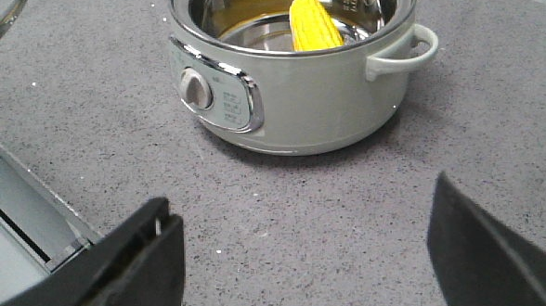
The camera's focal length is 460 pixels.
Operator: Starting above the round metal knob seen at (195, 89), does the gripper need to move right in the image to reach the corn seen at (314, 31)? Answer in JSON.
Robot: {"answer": "yes"}
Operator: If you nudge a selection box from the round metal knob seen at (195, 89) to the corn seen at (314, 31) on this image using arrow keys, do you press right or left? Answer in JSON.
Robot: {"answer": "right"}
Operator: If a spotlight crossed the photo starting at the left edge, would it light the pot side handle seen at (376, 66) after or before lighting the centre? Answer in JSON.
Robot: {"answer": "after"}
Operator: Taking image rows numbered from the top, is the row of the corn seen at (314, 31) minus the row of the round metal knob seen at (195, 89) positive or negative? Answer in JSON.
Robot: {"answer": "negative"}
